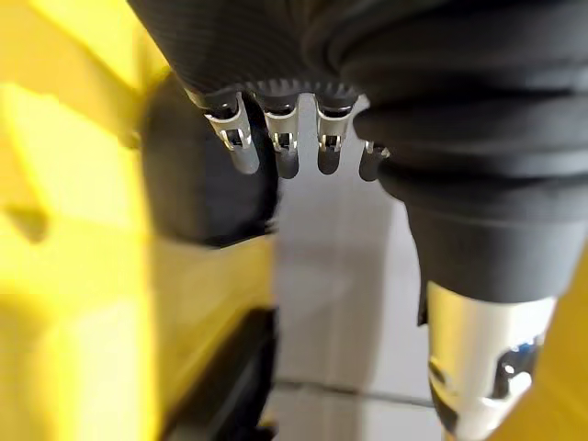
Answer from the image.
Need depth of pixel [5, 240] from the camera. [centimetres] 14.2
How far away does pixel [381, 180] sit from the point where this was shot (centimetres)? 6.8
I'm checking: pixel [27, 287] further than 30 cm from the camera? No
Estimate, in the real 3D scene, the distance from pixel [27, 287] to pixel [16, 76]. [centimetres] 10.8
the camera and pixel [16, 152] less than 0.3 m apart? Yes
